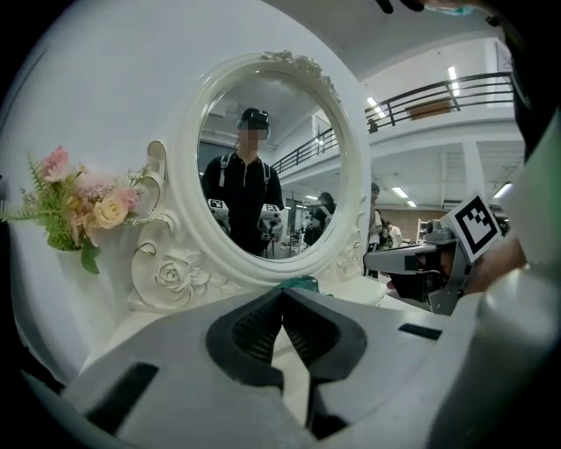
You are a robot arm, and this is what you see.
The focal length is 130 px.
Question: nearer the camera? pixel column 298, row 305 or pixel column 203, row 269
Answer: Pixel column 298, row 305 is nearer the lens.

Question: Camera distance of pixel column 346, row 127?
Answer: I'd estimate 39.2 centimetres.

Question: Is the camera closer to pixel column 263, row 341 than to pixel column 355, row 250? (yes/no)
Answer: Yes.

Question: pixel column 310, row 304 further than 4 centimetres from cam
(yes/no)
Answer: Yes.

Question: Please determine how far apart pixel column 203, row 269 and pixel column 263, row 341 are.
Answer: 20.3 centimetres

Question: I'd like the distance from the camera to pixel column 177, row 127.
Answer: 16.9 centimetres from the camera.

